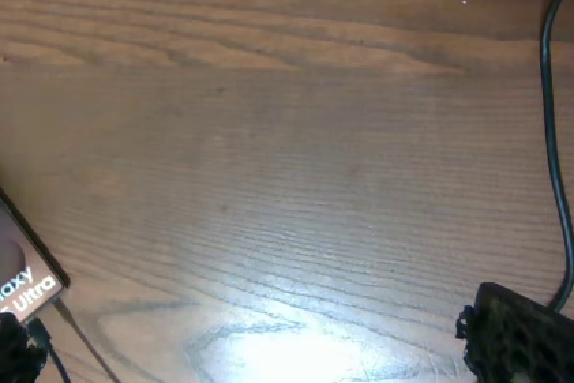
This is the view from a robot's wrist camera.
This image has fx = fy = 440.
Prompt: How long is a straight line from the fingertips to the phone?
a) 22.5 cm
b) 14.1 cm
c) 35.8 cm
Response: c) 35.8 cm

